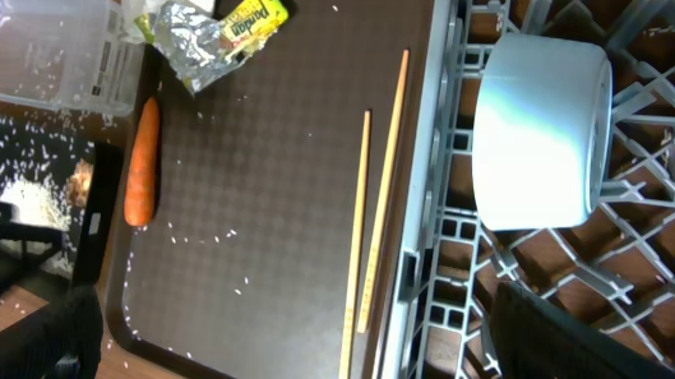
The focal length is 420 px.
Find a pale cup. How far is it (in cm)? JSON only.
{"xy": [540, 132], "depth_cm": 19.5}
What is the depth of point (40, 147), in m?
0.52
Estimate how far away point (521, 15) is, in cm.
31.6
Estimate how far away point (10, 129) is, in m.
0.55
